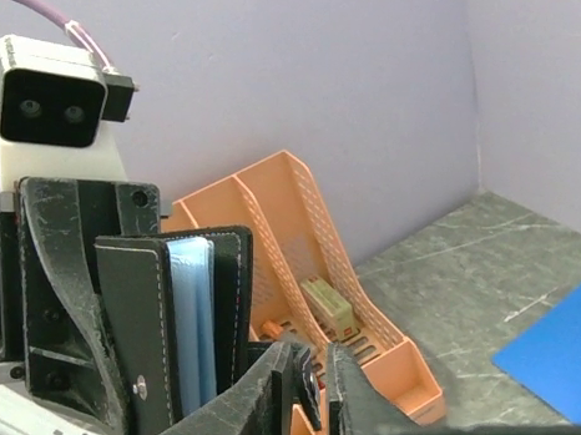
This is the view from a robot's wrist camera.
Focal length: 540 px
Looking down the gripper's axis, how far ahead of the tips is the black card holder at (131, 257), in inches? Around 1.8 in forward.
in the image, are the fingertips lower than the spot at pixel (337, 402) No.
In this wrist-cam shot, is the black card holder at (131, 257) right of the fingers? No
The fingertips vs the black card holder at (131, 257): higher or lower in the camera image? The fingertips are lower in the camera image.
